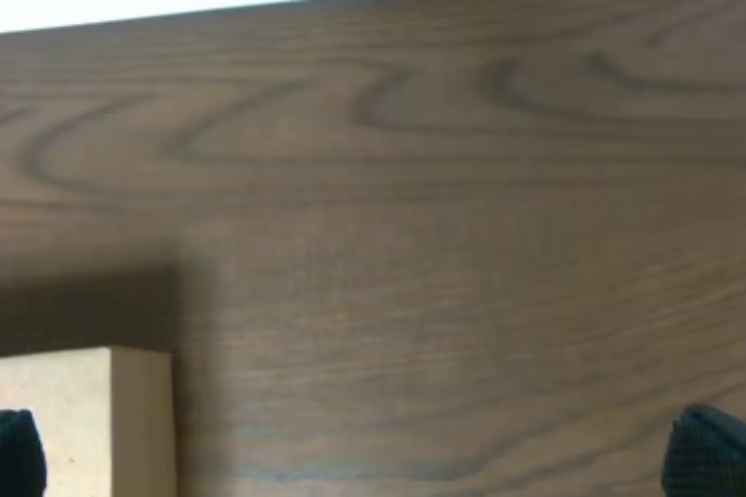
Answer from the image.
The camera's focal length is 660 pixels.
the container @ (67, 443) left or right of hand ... Left.
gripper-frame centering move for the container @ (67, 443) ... Left by 13.9 centimeters and down by 16.3 centimeters.
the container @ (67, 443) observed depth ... 32.0 centimeters.
